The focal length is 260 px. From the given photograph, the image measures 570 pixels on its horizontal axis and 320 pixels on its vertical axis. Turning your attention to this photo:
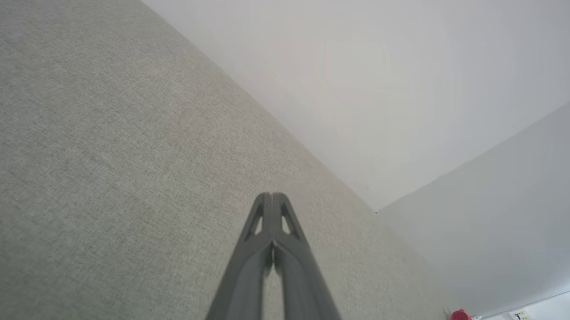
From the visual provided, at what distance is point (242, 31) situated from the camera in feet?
1.94

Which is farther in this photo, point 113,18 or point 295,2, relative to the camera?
point 295,2

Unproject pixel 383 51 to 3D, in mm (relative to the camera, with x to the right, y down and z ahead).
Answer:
(228, -252, 591)

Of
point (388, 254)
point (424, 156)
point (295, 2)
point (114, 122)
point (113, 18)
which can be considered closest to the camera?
point (114, 122)

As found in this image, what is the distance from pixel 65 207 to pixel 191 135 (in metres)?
0.13

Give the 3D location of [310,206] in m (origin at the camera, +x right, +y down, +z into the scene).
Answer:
(0.033, 0.060, 0.335)

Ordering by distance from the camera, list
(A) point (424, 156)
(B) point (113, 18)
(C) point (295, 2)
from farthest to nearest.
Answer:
(A) point (424, 156)
(C) point (295, 2)
(B) point (113, 18)

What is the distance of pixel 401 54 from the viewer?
1.938 feet

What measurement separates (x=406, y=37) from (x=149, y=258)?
63.8 centimetres

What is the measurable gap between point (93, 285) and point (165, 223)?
0.190 feet

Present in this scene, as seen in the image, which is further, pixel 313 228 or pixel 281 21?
pixel 281 21

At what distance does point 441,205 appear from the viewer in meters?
0.80

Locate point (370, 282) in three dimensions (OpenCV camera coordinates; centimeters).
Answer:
(11.0, 15.8, 33.5)

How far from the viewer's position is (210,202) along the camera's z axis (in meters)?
0.23

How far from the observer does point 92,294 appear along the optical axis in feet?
0.46

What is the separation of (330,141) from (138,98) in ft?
1.84

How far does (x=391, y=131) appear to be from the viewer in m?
0.70

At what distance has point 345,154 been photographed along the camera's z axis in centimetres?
75.3

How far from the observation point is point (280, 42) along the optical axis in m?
0.60

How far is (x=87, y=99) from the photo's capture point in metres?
0.20

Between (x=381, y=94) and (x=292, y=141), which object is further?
(x=381, y=94)

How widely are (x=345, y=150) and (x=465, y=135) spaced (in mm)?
309

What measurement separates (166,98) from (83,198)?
14.4 cm
